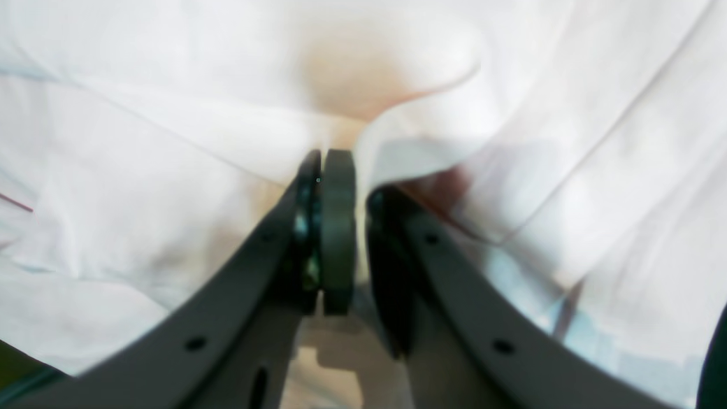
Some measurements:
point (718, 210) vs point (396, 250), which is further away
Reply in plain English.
Point (718, 210), by depth.
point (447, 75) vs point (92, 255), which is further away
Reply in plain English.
Point (92, 255), by depth.
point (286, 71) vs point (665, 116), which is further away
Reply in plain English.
Point (286, 71), by depth.
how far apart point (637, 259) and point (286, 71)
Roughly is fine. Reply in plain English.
I'd say 13 centimeters.
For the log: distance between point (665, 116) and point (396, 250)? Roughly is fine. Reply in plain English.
My estimate is 9 centimeters.
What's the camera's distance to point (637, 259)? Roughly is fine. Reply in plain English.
The depth is 12 centimeters.
